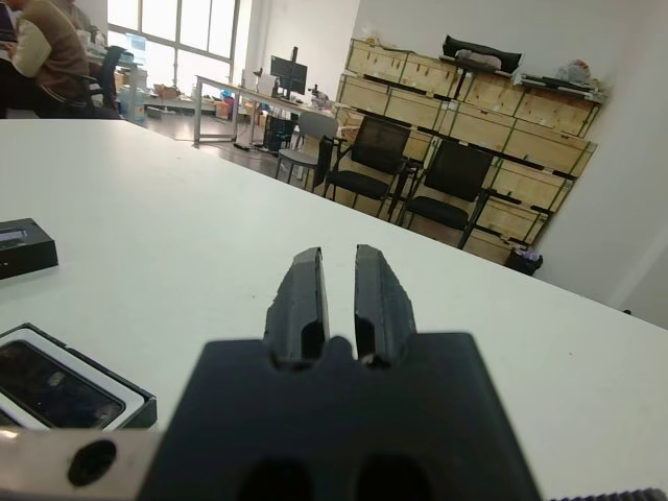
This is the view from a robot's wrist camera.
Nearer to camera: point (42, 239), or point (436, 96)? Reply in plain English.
It's point (42, 239).
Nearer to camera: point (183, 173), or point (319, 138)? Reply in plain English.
It's point (183, 173).
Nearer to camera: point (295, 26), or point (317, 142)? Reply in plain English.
It's point (317, 142).
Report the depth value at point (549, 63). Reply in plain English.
The camera is 8.6 feet from point (549, 63).
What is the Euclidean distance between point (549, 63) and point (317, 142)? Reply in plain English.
It comes to 6.9 feet.
